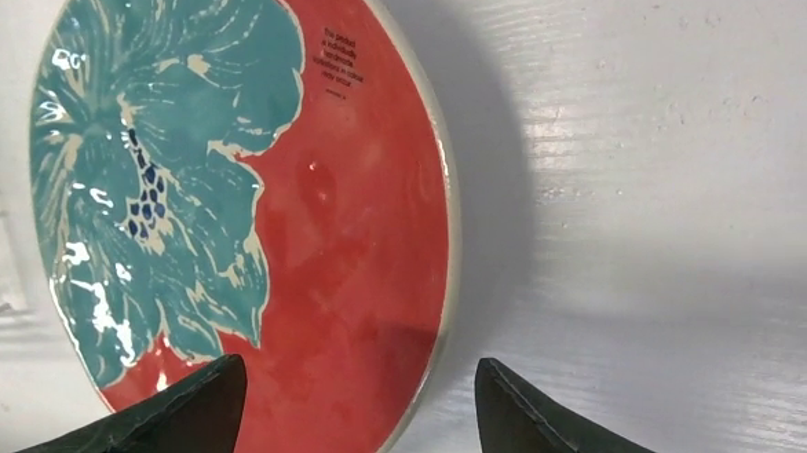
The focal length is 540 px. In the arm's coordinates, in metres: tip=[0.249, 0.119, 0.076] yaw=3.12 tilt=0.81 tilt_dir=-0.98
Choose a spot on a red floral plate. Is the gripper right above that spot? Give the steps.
Red floral plate: pixel (243, 222)
Going straight down, the gripper lands at: (405, 343)
Error right in the image: about -0.076 m
Error up in the image: about 0.033 m
Image right, in the arm's axes = (cos(yaw), sin(yaw)) = (cos(3.12), sin(3.12)) = (-1.000, 0.022)
Image up, in the arm's axes = (-sin(yaw), cos(yaw)) = (-0.022, -1.000)
Move = error right * image right + error up * image up = -0.076 * (-1.000, 0.022) + 0.033 * (-0.022, -1.000) = (0.075, -0.035) m
Target = tip + move = (0.249, 0.119) + (0.075, -0.035) = (0.324, 0.084) m
Length of the move = sqrt(0.075^2 + (-0.035)^2) = 0.083 m
Lined up (within 0.02 m)? 0.083 >= 0.02, so no
